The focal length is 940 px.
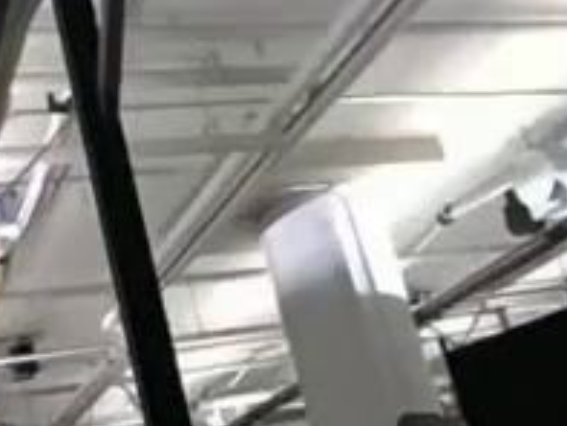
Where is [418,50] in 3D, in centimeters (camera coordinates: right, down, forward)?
(44.9, -56.4, 347.2)

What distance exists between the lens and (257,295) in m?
4.886

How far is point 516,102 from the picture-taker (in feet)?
13.257

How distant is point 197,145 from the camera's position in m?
3.417

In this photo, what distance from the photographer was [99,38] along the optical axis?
931 mm

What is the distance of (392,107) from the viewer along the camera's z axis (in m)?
3.837

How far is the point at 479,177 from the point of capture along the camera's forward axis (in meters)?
4.531

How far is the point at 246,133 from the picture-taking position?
3.445 m

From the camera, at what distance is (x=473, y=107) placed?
3.993m

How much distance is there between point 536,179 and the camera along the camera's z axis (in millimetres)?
4544

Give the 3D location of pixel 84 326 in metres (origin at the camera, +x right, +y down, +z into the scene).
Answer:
(-0.988, 0.561, 4.509)

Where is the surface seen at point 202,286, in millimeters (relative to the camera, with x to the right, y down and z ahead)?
(-415, 366, 4643)
